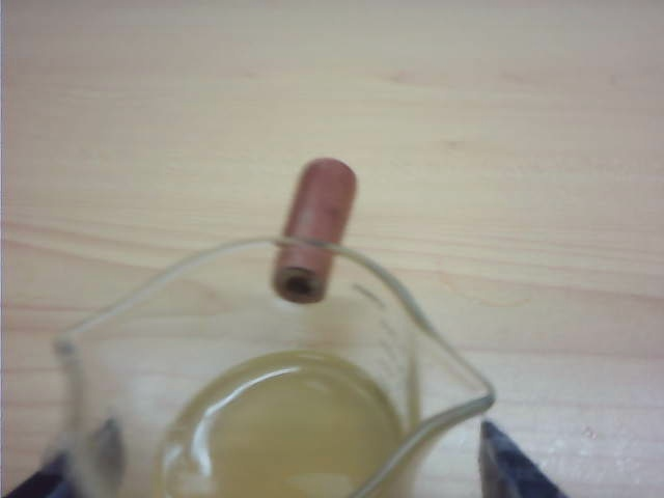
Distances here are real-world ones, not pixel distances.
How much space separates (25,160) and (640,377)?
10.64 inches

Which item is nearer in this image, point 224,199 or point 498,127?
point 224,199

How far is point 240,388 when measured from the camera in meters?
0.139

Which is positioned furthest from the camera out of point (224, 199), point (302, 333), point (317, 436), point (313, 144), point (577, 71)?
point (577, 71)

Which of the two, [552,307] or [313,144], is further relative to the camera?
[313,144]

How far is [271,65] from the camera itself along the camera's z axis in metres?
0.312

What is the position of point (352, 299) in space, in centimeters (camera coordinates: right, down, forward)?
(0.5, 1.8, 15.9)

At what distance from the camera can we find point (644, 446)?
0.119 m

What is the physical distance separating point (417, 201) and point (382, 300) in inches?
2.26

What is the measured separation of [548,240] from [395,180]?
0.068 metres

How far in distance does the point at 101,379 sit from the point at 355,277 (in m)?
0.085

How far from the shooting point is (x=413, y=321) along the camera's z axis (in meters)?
0.152

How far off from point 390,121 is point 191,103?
116 mm

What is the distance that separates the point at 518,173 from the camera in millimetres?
212

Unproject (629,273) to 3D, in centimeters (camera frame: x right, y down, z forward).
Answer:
(10.1, 0.9, 16.4)

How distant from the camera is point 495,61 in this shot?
30.5 centimetres

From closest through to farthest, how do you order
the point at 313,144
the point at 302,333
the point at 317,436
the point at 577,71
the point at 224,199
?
the point at 317,436, the point at 302,333, the point at 224,199, the point at 313,144, the point at 577,71

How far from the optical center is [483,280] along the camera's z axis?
6.45 inches

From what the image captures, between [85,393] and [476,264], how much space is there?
0.433 feet

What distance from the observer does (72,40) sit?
36.0 centimetres

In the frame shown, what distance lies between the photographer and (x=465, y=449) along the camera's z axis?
0.120 meters

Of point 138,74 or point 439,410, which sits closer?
point 439,410

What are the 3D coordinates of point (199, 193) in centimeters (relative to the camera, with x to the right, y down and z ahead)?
(-6.1, -2.4, 20.7)
